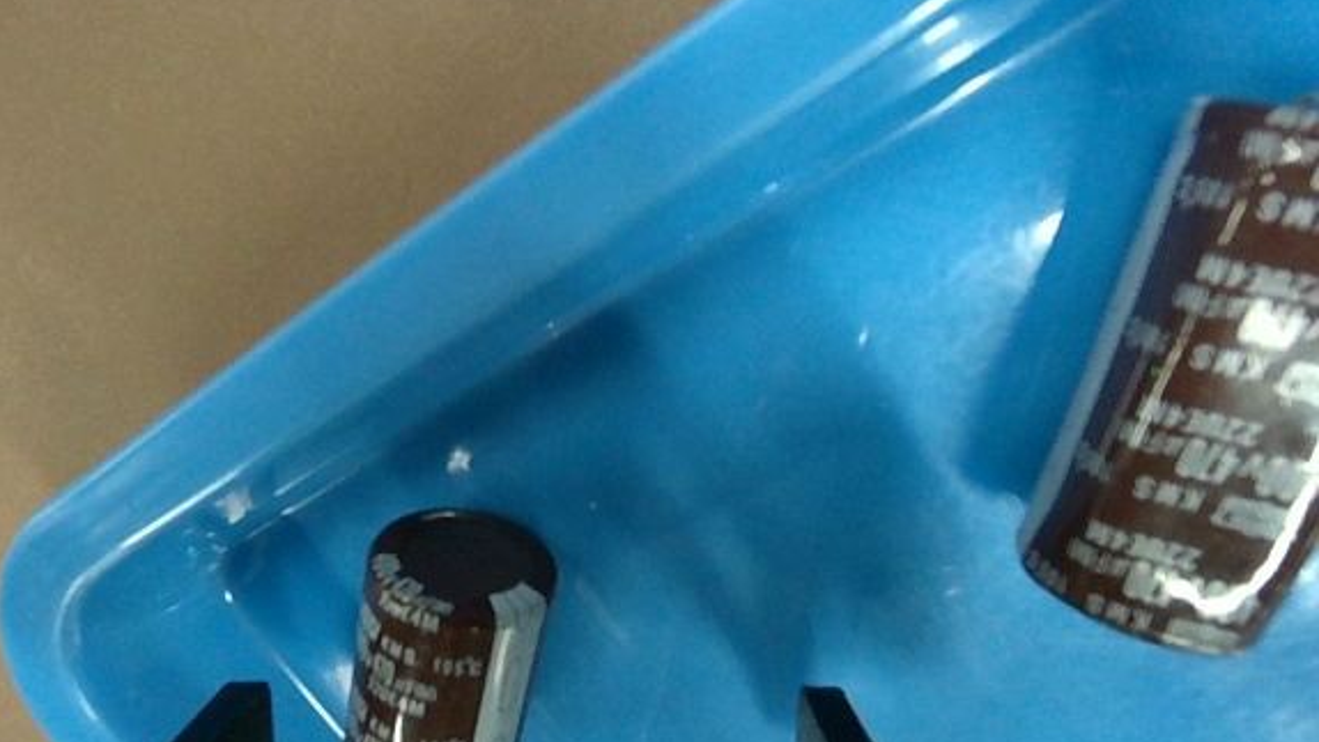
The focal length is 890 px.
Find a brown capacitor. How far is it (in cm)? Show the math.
Location: (446, 674)
Endpoints: (354, 658), (529, 687)
Apparent size = √((529 − 354)² + (687 − 658)²) = 177 px
Actual size ≈ 2.7 cm
Distance from the camera = focal length × actual size ÷ apparent size = 890 × 2.7 ÷ 177 = 13.6 cm
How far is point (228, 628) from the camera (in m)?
0.166
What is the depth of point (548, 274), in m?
0.105
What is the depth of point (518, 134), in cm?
13.0
